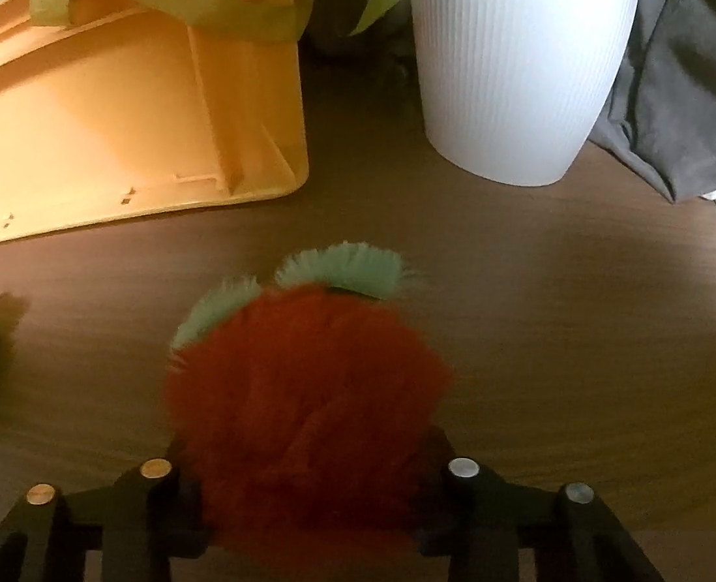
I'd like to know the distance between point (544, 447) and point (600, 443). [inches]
1.0 in.
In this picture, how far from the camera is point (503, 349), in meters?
0.153 m.
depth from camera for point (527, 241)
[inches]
7.6 in.
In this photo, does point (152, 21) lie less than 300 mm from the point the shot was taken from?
Yep.
